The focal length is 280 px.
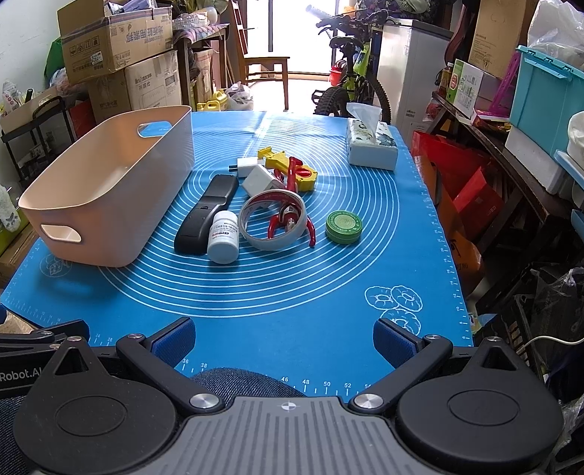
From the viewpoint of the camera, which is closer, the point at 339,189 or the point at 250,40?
the point at 339,189

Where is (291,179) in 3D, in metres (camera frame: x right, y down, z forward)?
(-0.001, -0.086, 0.407)

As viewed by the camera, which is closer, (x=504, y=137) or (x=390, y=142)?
(x=390, y=142)

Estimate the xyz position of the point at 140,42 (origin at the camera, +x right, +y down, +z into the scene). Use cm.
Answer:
(-59.8, -79.7, 79.3)

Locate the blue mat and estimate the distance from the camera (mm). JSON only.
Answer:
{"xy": [290, 293], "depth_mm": 304}

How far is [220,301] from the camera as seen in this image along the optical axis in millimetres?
293

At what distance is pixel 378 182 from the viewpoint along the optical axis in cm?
47.3

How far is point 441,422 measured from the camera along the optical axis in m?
0.042

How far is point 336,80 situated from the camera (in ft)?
6.562

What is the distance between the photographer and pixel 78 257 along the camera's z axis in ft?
0.984

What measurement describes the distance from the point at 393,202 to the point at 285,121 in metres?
0.373

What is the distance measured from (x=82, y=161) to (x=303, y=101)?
85.18 inches

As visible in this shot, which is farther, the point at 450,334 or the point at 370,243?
the point at 370,243

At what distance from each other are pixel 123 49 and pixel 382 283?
1.122 m

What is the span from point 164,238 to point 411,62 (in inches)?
58.69

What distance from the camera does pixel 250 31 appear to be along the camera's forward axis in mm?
2099

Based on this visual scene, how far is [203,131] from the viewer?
0.622 metres

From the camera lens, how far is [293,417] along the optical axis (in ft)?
0.165
